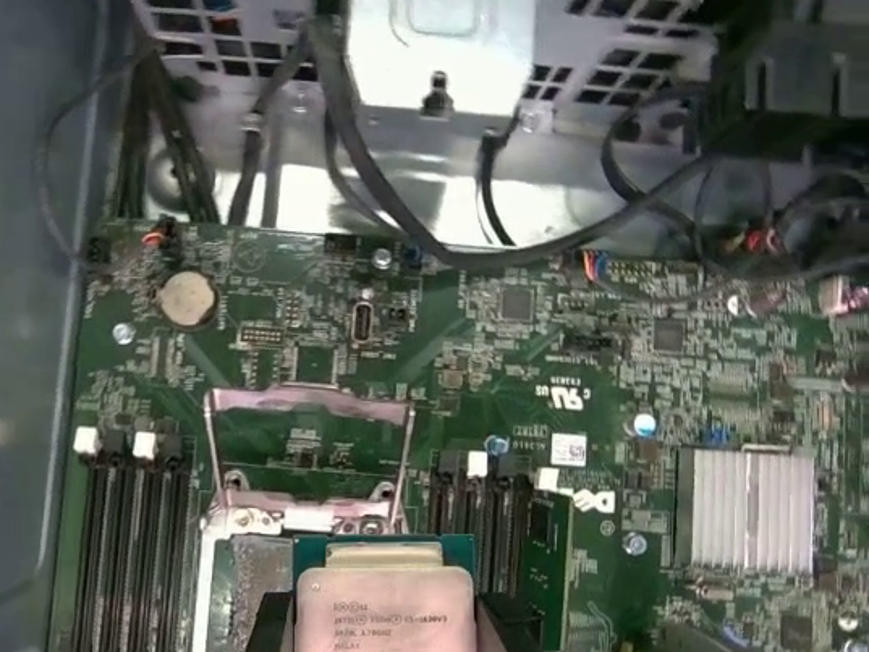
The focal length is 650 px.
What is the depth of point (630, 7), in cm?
19.7
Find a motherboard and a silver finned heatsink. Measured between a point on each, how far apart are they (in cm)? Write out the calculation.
Motherboard: pixel (651, 463), depth ≈ 23.8 cm
Silver finned heatsink: pixel (745, 518), depth ≈ 22.7 cm
Difference in the image plane ≈ 3.4 cm
Depth difference = 23.8 - 22.7 = 1.1 cm
Total distance = sqrt(difference in the image plane^2 + depth difference^2) = sqrt(3.4^2 + 1.1^2) = 3.6 cm
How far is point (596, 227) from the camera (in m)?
0.23
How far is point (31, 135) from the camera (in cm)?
19.8
